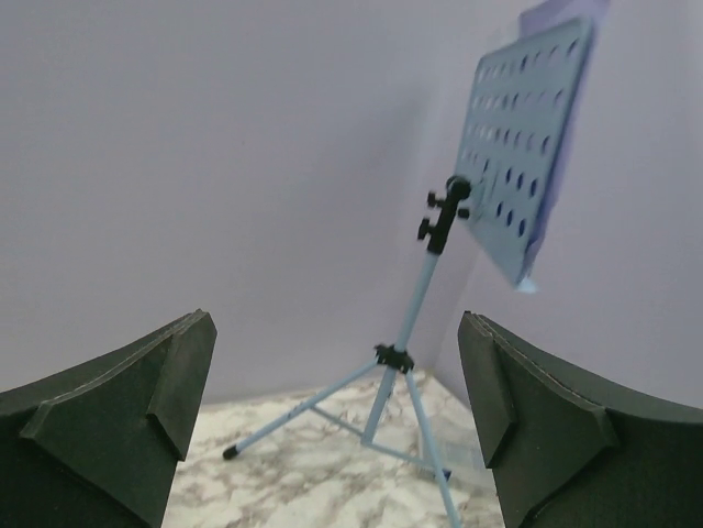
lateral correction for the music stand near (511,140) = Right.
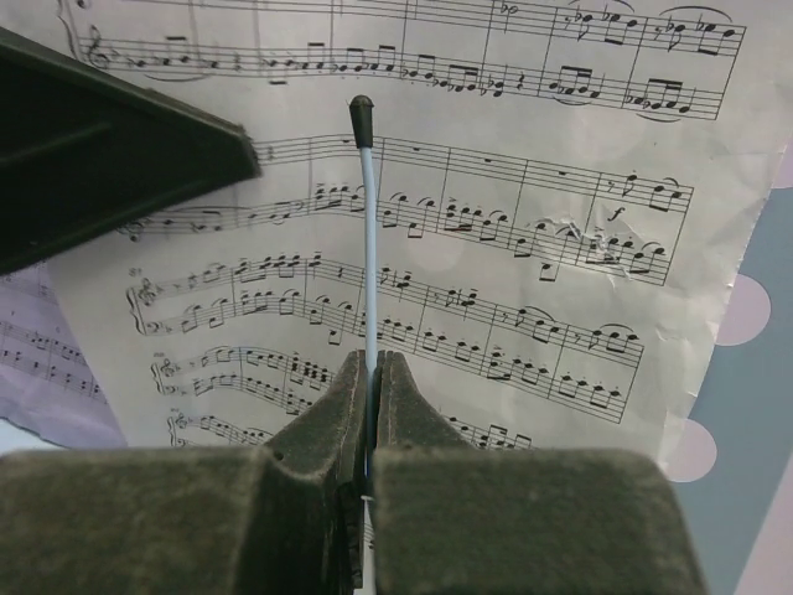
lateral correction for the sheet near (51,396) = Left.
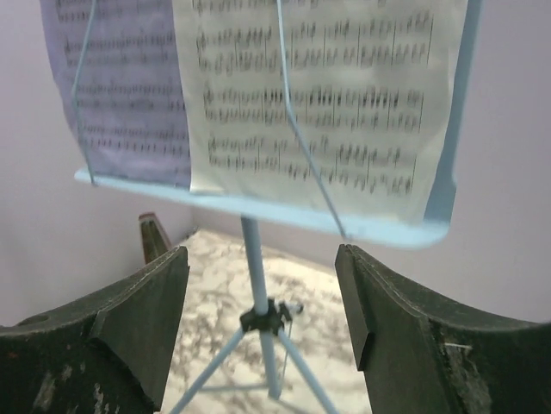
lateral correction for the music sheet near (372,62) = Right.
